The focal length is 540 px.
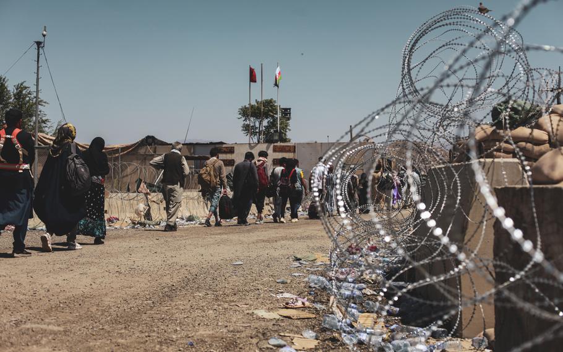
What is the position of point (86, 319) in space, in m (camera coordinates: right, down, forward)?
(-1.44, 1.06, 4.00)

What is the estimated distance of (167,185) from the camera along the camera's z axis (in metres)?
10.7

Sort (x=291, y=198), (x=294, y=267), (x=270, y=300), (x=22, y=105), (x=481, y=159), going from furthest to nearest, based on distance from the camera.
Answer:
1. (x=22, y=105)
2. (x=291, y=198)
3. (x=294, y=267)
4. (x=270, y=300)
5. (x=481, y=159)

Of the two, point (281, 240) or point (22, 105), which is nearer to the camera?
point (281, 240)

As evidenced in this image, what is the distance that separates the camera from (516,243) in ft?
9.57

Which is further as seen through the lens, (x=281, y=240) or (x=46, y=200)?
(x=281, y=240)

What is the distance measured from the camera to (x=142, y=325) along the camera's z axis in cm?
387

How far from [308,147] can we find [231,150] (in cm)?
353

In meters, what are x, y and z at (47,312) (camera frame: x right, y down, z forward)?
(-1.81, 1.06, 4.18)

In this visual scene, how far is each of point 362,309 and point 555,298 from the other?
8.43 ft

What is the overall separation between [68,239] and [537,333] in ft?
21.4

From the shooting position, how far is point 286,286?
549cm

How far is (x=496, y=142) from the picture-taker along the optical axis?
166 inches

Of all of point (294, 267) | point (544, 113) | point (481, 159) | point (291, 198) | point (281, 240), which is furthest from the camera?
point (291, 198)

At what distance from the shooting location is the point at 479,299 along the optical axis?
1869mm

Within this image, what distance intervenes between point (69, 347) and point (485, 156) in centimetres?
330

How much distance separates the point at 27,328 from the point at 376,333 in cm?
245

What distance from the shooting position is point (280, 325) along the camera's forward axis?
4047 millimetres

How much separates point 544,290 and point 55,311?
137 inches

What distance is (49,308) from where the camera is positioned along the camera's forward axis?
14.1 ft

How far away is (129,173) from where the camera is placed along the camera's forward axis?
19.5 metres

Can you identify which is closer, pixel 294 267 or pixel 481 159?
pixel 481 159

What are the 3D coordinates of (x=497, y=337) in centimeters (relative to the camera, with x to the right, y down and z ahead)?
(129, 96, 322)
